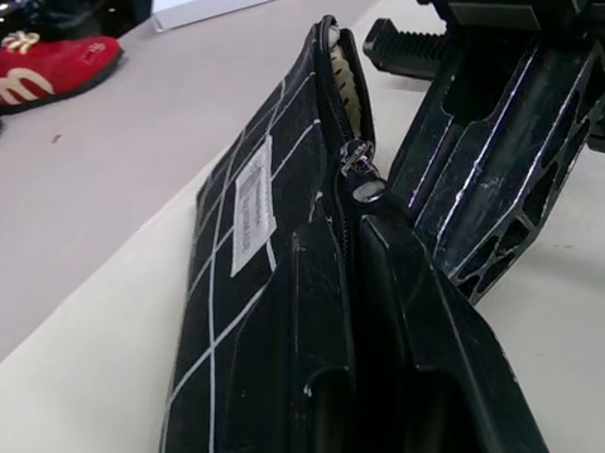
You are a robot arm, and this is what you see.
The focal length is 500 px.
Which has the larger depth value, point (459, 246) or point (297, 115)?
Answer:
It would be point (297, 115).
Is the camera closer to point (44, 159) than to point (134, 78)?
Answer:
Yes.
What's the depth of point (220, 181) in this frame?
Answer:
Roughly 0.215 m from the viewpoint.
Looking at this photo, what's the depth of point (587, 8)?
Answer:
Around 0.096 m.
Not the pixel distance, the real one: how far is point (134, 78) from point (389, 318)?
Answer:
Estimated: 0.533 m.
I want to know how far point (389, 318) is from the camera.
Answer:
It's roughly 0.069 m from the lens.
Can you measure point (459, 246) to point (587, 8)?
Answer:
Close to 0.054 m.
